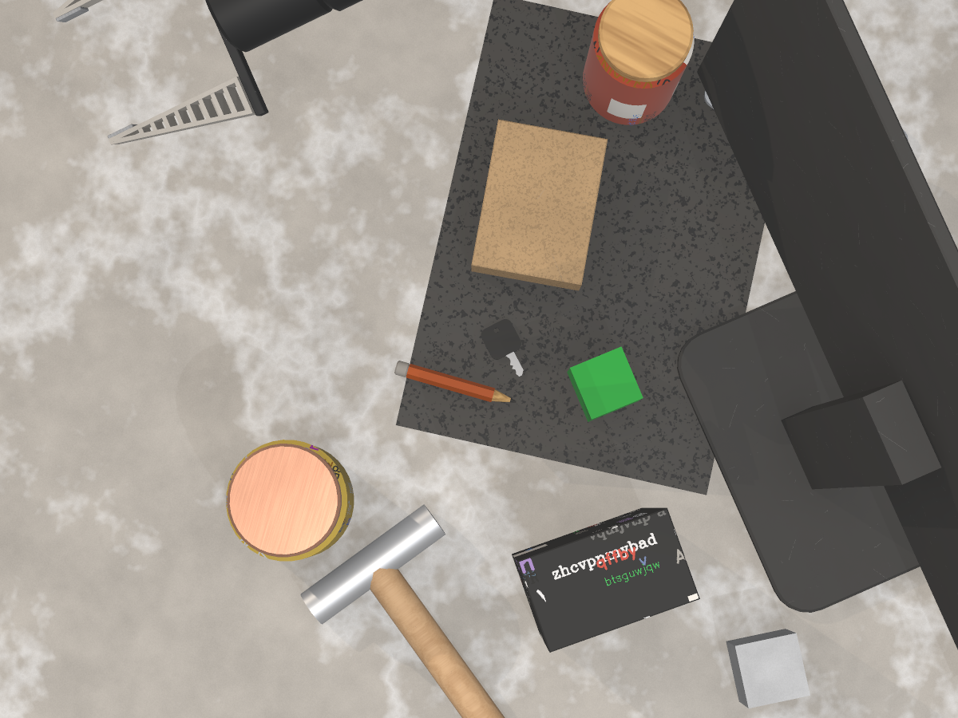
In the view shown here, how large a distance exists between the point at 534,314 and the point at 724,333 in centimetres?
14.0

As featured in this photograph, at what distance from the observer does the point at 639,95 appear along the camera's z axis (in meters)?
1.215

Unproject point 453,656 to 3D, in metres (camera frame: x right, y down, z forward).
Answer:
(-0.018, 0.213, 1.261)

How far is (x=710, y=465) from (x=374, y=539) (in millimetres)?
252

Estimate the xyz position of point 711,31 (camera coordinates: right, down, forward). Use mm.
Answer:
(175, -246, 1322)

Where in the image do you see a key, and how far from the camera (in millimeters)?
(503,343), 1298 millimeters

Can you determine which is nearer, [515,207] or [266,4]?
[266,4]

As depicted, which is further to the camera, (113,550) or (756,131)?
(113,550)

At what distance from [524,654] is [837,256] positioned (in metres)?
0.405

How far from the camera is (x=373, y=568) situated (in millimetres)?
1261

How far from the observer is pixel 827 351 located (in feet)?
3.858

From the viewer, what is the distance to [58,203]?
1.309 m

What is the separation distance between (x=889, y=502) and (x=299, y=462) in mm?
431

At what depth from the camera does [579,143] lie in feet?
4.194

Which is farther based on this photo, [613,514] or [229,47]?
[613,514]

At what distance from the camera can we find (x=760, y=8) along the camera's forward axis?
987 mm

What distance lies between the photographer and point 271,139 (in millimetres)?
1314

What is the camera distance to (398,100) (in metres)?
1.317
